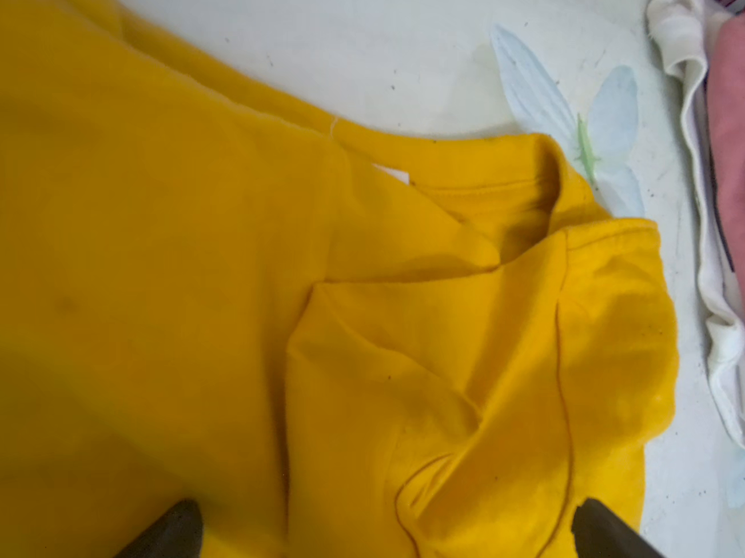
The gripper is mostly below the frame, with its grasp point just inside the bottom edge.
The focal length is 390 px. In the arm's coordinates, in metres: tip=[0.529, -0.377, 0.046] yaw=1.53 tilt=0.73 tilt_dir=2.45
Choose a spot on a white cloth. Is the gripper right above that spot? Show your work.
White cloth: at (685, 17)
Going straight down, the gripper lands at: (380, 525)
Gap right in the image ≈ 0.180 m
Gap up in the image ≈ 0.201 m
Image right, in the arm's axes = (cos(yaw), sin(yaw)) = (cos(1.53), sin(1.53)) = (0.041, 0.999)
Image up, in the arm's axes = (-sin(yaw), cos(yaw)) = (-0.999, 0.041)
Move = gap right × image right + gap up × image up = 0.180 × (0.041, 0.999) + 0.201 × (-0.999, 0.041) = (-0.193, 0.188) m
New position = tip + move = (0.529, -0.377) + (-0.193, 0.188) = (0.336, -0.189) m
Length of the move = √((-0.193)² + 0.188²) = 0.269 m
Lined up (within 0.02 m)? 0.269 ≥ 0.02, so no
